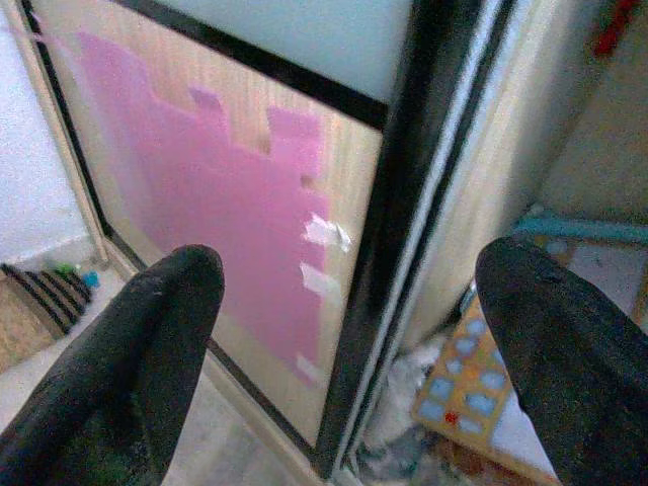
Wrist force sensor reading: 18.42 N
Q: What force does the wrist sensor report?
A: 18.42 N
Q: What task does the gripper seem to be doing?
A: Possibly opening or closing a sliding door
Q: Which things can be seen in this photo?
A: A black-framed panel with a torn pink sheet on it, two dark gripper fingers, a striped item on the floor, and a yellowish board with pale blue spots.
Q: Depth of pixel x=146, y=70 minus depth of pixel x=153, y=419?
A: About 350 mm.
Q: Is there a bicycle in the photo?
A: No, there is no bicycle in view.
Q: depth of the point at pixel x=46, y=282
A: About 943 mm.
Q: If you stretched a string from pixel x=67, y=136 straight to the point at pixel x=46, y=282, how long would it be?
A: About 373 mm.
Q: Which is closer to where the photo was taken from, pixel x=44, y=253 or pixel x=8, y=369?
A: Pixel x=8, y=369.
